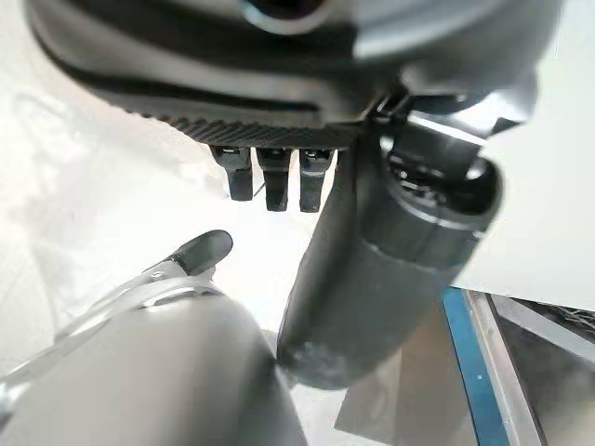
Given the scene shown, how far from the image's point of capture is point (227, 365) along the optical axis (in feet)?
0.327

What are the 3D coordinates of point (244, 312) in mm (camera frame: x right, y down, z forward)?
(-30, 35, 130)

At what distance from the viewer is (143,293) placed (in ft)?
0.444

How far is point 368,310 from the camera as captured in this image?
0.067 meters

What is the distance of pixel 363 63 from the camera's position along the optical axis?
0.039 meters

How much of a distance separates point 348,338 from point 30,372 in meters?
0.084

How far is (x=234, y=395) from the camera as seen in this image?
9.1 cm

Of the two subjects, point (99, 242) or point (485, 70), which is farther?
point (99, 242)

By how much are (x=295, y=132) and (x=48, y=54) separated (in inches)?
1.59

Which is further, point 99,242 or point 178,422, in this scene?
point 99,242

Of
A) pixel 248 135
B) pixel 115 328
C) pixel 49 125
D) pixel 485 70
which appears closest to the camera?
pixel 485 70

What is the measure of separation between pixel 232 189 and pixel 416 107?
4.73 inches

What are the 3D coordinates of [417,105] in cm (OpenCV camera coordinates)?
(1.8, -2.1, 4.6)

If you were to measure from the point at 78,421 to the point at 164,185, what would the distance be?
54.9 cm

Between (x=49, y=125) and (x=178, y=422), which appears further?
(x=49, y=125)

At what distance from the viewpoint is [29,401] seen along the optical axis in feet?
0.230

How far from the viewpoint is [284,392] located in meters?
0.106

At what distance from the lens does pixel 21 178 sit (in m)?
0.528

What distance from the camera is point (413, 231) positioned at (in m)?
0.050

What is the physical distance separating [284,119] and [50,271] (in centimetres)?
69.5

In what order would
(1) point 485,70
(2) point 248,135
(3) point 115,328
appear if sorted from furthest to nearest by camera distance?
(3) point 115,328 > (2) point 248,135 > (1) point 485,70

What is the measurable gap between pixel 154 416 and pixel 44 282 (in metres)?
0.658

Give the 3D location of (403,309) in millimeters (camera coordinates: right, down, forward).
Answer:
(21, 17, 64)
